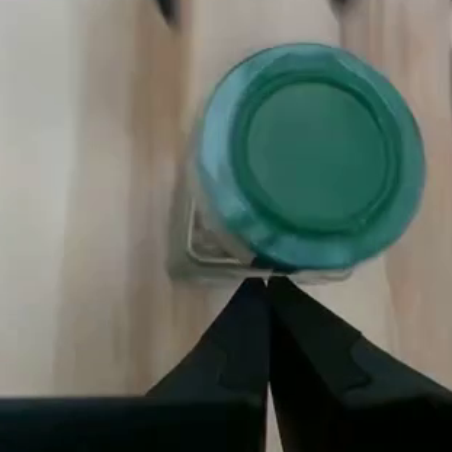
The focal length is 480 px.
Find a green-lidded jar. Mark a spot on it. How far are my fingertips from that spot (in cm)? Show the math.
Where the fingertips would meet: pixel (269, 297), depth ≈ 10.9 cm
Green-lidded jar: pixel (300, 202), depth ≈ 8.3 cm
Forward = object depth - fingertip depth = 8.3 - 10.9 = -2.6 cm
Right of the fingertips ≈ 0.3 cm
Down from the fingertips ≈ -2.1 cm
Distance = √(forward² + right² + down²) = √((-2.6)² + 0.3² + (-2.1)²) = 3.4 cm
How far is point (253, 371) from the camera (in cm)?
6.4
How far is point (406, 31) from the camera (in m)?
0.227
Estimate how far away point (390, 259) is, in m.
0.205
